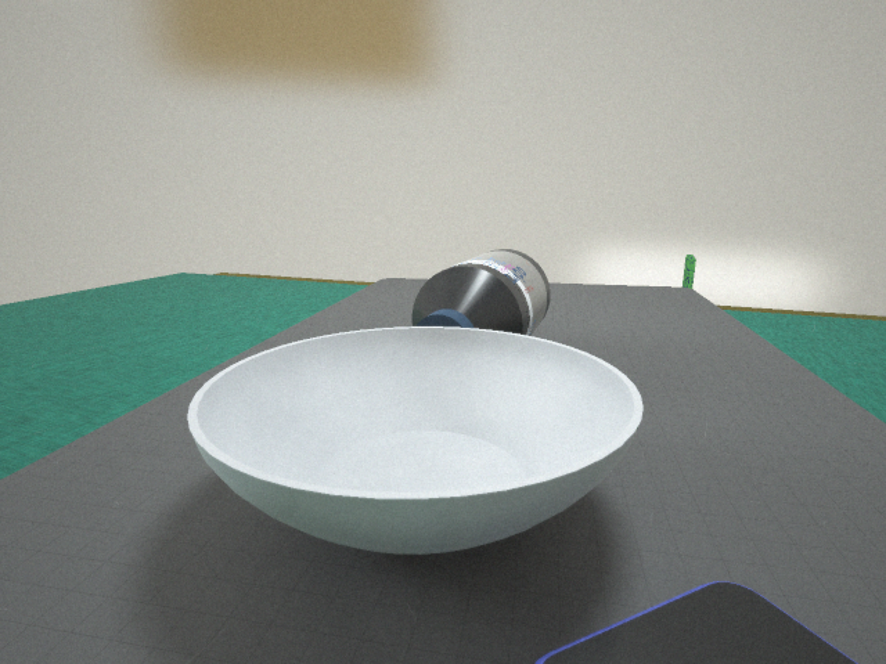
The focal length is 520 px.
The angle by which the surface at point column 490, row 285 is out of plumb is 42 degrees.
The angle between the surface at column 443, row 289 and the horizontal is 42 degrees.
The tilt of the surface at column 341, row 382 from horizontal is 49 degrees.
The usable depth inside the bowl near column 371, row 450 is 0.038 meters.
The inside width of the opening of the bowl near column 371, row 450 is 0.138 meters.
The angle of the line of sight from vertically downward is 75 degrees.
